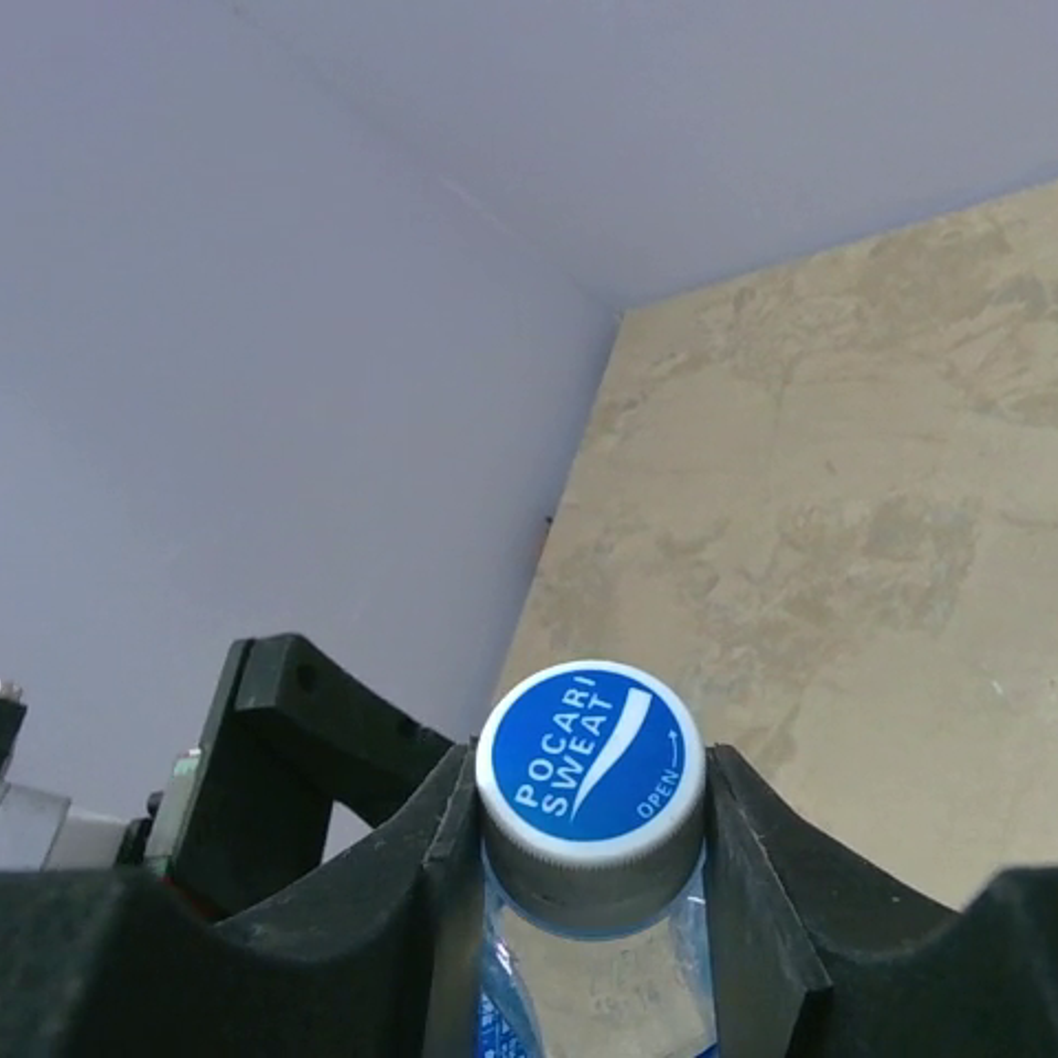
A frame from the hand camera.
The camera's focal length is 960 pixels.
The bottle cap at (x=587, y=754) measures 2.7 centimetres across.
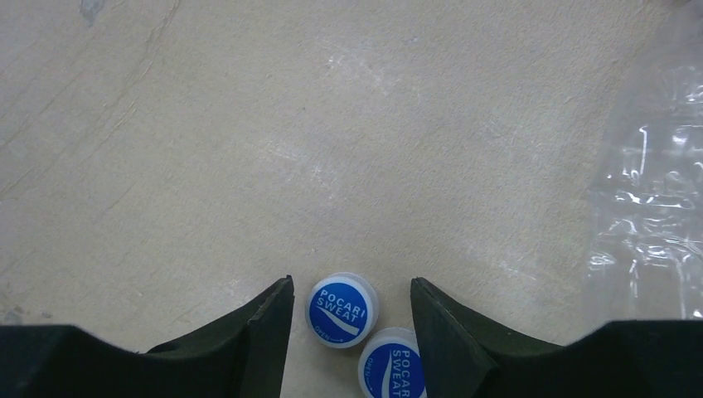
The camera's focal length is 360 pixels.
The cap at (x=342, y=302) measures 3.0 centimetres across.
